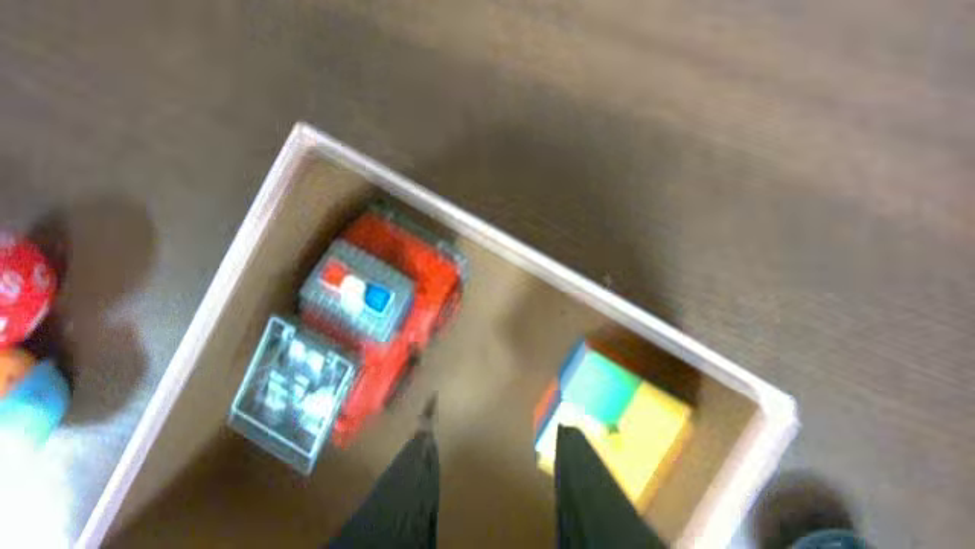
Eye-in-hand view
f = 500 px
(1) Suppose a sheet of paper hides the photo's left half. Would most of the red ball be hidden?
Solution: Yes
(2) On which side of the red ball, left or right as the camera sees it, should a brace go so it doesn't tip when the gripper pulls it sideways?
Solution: Right
